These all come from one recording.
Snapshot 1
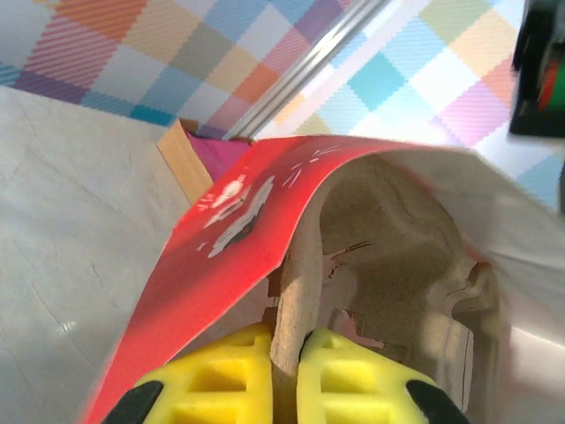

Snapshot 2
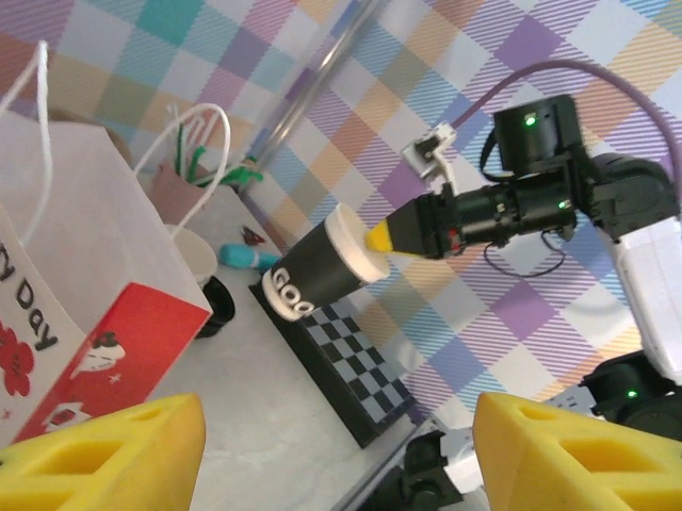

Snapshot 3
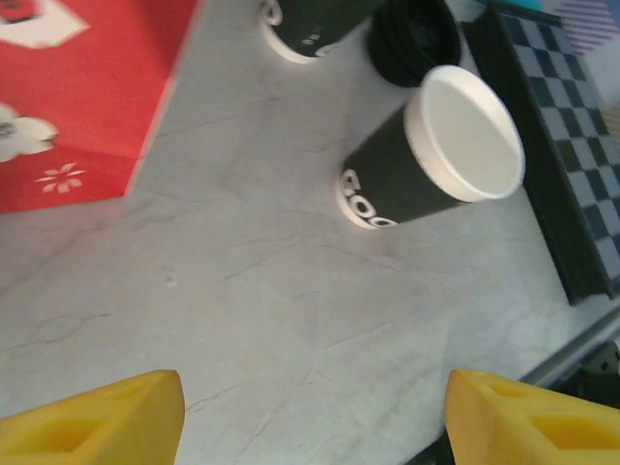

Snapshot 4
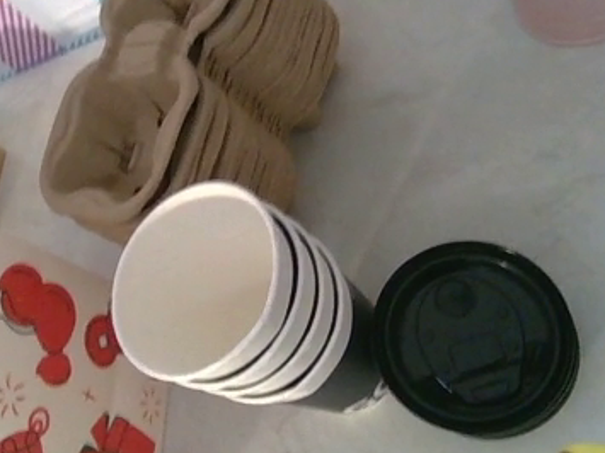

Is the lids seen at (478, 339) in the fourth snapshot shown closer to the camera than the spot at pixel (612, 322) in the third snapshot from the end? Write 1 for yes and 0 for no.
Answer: 1
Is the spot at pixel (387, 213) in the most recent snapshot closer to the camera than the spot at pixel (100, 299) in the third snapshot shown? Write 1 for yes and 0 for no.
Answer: 0
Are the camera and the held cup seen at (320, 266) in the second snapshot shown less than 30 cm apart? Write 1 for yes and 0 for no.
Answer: 0
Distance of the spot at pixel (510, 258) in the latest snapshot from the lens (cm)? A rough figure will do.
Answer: 33 cm.
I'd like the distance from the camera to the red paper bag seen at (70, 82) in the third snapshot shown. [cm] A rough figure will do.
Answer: 15 cm.
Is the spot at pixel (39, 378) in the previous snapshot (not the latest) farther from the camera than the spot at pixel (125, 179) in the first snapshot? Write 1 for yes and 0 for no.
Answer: 0
